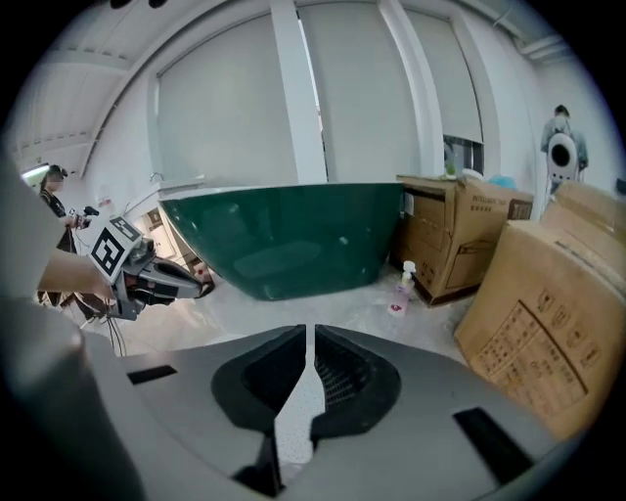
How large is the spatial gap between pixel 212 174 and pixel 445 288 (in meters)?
1.871

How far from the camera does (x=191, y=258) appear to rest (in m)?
0.917

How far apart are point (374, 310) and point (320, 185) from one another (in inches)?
21.72

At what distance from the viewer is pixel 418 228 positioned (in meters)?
0.575

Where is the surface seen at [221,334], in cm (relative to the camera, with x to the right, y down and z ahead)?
(-40.9, 37.6, 56.8)

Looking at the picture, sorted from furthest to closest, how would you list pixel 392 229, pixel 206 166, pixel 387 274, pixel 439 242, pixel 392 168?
pixel 206 166
pixel 392 168
pixel 387 274
pixel 392 229
pixel 439 242

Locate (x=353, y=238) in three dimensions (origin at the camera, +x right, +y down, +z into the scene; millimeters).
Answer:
(167, -54, 564)

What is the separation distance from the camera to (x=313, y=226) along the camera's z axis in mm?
514

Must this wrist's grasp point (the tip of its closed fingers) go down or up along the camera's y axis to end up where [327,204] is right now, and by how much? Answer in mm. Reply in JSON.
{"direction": "up", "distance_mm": 209}

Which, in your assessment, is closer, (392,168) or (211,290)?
(211,290)

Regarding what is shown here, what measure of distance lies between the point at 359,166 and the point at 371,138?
0.247 metres

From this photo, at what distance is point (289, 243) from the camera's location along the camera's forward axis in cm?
54.1

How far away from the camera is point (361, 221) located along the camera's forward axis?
1.729 ft

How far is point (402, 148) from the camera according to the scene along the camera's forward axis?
3.036 feet

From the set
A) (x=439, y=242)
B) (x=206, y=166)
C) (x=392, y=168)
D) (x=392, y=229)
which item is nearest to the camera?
(x=439, y=242)

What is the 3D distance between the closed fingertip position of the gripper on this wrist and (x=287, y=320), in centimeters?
57.9

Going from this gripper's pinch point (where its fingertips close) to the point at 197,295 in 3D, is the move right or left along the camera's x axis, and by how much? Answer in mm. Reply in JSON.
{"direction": "left", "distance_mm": 187}

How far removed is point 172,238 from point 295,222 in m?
0.923

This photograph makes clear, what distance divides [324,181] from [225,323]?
1070 millimetres

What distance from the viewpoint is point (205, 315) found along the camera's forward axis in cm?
67.9

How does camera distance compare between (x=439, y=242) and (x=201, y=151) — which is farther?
(x=201, y=151)

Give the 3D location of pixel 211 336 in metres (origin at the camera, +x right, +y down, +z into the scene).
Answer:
(-0.458, 0.389, 0.556)

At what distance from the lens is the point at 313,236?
0.536m

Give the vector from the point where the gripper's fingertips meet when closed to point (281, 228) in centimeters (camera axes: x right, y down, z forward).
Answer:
(-9.6, -13.5, 39.9)

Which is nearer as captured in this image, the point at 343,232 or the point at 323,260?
the point at 343,232

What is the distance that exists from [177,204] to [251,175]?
0.881m

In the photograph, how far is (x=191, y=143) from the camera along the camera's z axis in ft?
3.348
